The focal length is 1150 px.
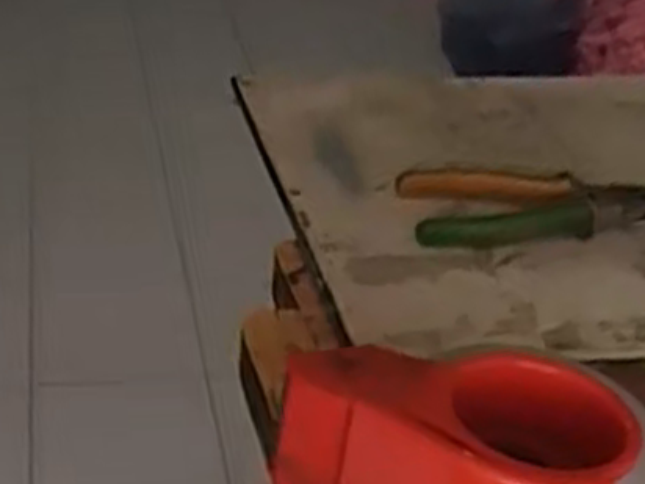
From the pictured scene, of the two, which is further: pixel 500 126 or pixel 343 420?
pixel 500 126

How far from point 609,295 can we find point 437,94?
0.260 meters

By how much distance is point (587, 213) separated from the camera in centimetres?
69.2

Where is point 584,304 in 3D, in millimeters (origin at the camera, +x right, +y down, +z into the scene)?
(140, 34, 624)

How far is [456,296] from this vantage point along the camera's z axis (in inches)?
24.57

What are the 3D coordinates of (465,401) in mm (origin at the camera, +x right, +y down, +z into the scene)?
(58, 64, 466)

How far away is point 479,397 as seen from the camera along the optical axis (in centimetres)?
46.6

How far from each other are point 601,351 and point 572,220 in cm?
11.2

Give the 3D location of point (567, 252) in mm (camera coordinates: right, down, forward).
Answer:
(141, 6, 671)

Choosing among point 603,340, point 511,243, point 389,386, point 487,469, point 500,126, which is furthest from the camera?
point 500,126

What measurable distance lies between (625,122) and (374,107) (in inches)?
7.44

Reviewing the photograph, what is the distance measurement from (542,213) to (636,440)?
26.2 cm

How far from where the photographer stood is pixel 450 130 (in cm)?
83.3

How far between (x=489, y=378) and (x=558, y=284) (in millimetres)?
190

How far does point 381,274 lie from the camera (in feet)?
2.087

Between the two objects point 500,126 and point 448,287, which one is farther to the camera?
point 500,126

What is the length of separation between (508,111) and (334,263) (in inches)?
10.50

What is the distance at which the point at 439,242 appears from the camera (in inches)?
26.56

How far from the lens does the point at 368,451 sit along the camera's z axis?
44.1 cm

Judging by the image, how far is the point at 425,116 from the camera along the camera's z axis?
83.0 cm

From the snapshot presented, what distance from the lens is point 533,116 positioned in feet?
2.790

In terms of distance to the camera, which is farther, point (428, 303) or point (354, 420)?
point (428, 303)

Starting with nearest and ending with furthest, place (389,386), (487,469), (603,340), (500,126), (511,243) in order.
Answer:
(487,469) < (389,386) < (603,340) < (511,243) < (500,126)
